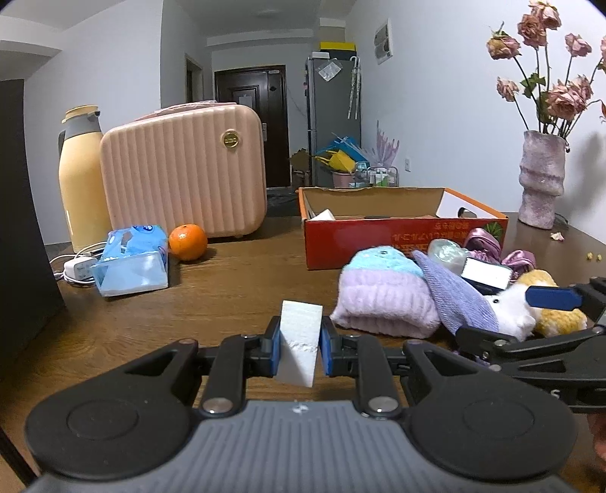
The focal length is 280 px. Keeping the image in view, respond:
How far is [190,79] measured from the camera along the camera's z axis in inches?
124.82

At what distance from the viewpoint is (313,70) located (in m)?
2.551

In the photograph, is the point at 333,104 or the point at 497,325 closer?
the point at 497,325

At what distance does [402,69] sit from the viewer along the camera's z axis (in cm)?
160.1

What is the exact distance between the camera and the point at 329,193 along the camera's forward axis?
1.865 feet

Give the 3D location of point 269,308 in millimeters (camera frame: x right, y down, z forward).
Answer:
(-36, 61, 307)

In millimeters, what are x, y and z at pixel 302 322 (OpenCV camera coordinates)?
(0, 32, 131)

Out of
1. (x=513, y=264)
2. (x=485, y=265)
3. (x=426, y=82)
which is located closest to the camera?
(x=485, y=265)

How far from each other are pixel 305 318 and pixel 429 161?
5.514 ft

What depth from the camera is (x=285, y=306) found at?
0.134 metres

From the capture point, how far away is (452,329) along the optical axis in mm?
205

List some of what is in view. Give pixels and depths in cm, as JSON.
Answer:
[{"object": "tissue pack", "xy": [131, 262], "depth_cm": 31.8}, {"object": "white foam block", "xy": [299, 334], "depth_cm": 13.0}, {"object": "yellow flask", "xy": [81, 178], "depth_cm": 41.8}, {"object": "red cardboard box", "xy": [379, 243], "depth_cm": 36.8}, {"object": "pink suitcase", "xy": [182, 175], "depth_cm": 43.3}]

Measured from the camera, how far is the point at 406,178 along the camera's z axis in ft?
6.135

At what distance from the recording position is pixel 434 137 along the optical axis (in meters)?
1.404

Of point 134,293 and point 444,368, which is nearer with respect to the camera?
point 444,368

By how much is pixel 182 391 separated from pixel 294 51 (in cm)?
501.6

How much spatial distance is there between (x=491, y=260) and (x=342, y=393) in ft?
0.871

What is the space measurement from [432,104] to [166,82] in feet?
7.854
